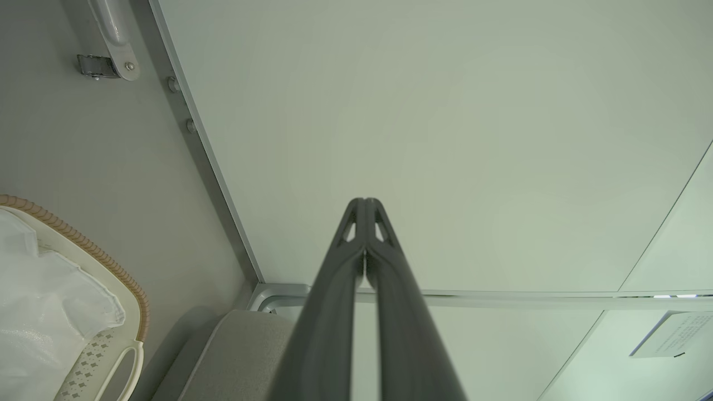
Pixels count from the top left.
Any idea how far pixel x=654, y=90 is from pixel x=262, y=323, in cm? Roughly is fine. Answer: ~96 centimetres
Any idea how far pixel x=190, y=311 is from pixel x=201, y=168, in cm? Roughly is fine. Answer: ~37 centimetres
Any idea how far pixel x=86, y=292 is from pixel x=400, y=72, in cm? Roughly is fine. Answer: ~61 centimetres
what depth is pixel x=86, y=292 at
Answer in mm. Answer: 350 millimetres from the camera.
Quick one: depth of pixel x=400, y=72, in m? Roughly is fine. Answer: The depth is 0.52 metres.
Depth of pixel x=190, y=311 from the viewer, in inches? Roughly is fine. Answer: Roughly 26 inches from the viewpoint.
